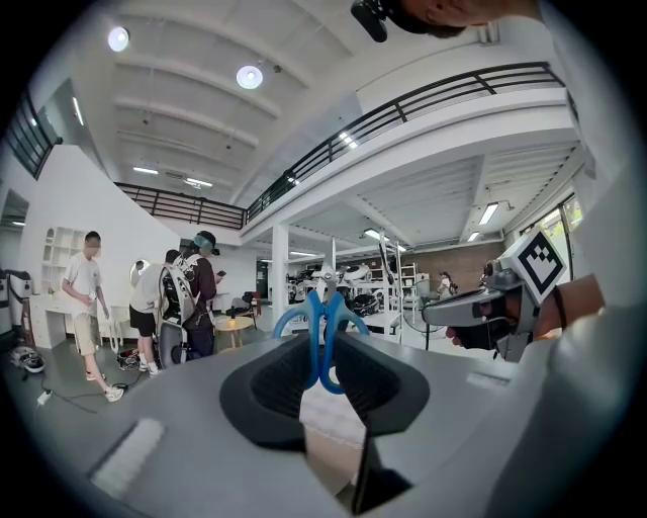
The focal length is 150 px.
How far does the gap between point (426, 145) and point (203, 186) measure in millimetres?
8296

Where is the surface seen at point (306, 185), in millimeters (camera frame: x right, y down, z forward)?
(-252, -1122, 2204)

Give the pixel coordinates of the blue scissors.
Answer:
(321, 322)

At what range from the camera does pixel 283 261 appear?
9.285ft

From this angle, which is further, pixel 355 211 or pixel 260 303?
pixel 260 303

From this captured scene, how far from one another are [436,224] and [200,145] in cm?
812.3

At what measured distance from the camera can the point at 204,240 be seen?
3.624 ft

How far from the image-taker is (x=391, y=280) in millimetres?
1464

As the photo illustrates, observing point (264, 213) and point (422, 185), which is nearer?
point (422, 185)

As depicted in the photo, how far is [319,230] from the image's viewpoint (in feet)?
13.792

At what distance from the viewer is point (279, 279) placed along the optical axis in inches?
108.13

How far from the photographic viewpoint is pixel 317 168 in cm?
272.5

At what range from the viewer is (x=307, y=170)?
9.085 ft

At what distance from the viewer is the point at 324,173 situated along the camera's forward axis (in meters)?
1.970

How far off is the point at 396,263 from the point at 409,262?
441.0 centimetres

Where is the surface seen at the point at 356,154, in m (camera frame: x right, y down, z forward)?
(0.403, -1.267, 1.618)

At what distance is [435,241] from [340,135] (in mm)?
5320

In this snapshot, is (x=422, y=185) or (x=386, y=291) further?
(x=422, y=185)
